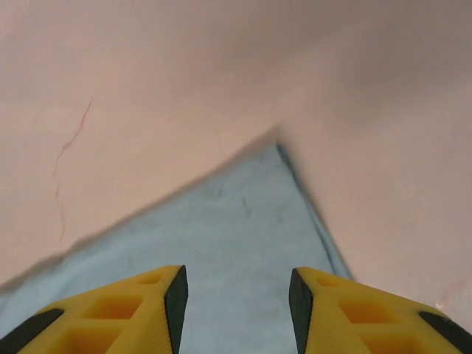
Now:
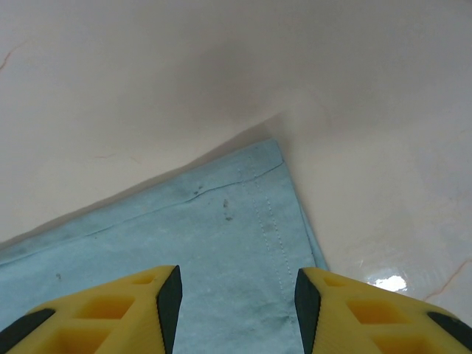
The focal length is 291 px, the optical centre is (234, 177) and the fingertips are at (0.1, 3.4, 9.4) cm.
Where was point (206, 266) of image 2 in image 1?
[227, 266]
